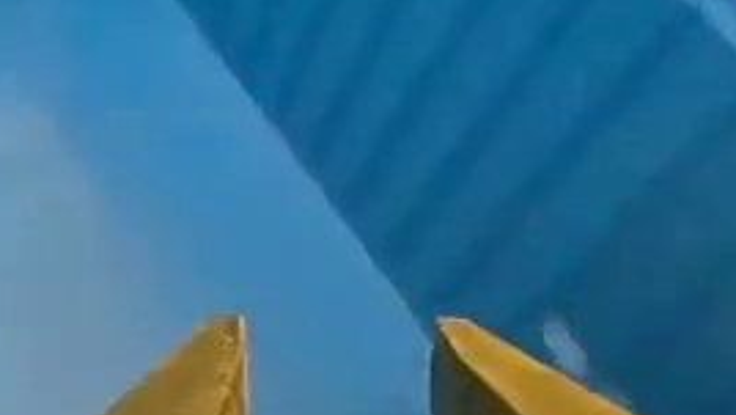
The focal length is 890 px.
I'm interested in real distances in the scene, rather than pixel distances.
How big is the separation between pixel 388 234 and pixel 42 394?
0.164m

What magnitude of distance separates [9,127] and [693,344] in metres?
0.290

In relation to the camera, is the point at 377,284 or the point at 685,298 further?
the point at 377,284

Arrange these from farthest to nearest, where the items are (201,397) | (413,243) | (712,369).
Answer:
(413,243)
(712,369)
(201,397)

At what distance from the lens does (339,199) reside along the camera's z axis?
0.422 meters

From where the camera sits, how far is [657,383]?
12.86 inches

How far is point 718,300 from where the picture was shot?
30.2cm

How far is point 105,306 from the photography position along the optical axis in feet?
1.153

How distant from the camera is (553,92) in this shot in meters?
0.323

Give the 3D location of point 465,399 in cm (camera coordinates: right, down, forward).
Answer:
(1.0, 2.0, 9.2)

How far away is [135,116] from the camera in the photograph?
41.5 cm

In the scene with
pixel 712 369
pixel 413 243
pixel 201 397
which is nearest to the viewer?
pixel 201 397

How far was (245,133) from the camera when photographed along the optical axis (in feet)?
1.421

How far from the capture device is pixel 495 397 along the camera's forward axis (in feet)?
0.272

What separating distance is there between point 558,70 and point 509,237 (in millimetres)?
71

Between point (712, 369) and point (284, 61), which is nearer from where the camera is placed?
point (712, 369)

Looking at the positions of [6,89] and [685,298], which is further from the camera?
[6,89]

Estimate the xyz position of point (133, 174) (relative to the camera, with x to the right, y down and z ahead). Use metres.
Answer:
(-0.107, -0.015, 0.395)

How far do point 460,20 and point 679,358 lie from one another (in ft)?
0.471

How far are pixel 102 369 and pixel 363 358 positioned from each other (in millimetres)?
110

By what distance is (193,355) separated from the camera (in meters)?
0.092

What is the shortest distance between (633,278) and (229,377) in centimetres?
25.8

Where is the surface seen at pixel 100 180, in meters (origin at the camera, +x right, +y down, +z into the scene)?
(-0.120, -0.012, 0.387)
